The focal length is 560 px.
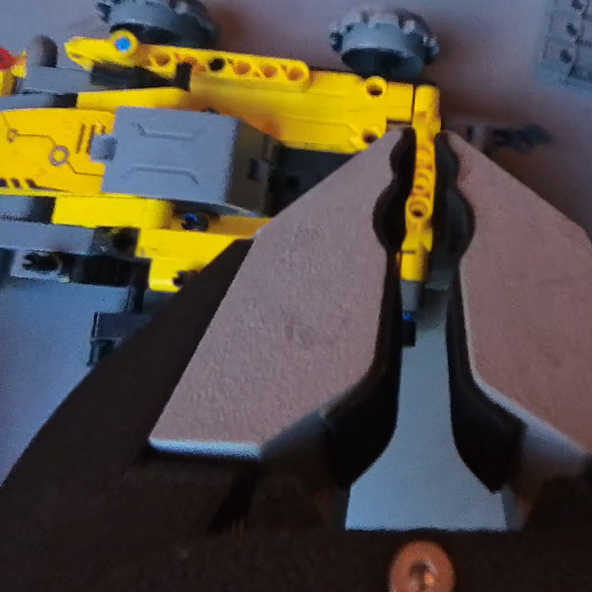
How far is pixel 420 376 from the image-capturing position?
0.642 ft

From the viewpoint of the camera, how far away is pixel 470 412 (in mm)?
75

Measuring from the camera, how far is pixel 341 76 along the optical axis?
6.63 inches

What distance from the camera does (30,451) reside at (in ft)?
0.254

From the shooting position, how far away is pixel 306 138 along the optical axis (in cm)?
17.1

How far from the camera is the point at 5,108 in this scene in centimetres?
19.4

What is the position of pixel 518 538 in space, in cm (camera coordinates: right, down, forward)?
(2.1, 2.2, 5.4)

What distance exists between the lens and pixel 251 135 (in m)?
0.155

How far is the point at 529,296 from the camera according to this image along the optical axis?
80mm

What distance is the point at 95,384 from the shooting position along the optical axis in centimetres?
8.3
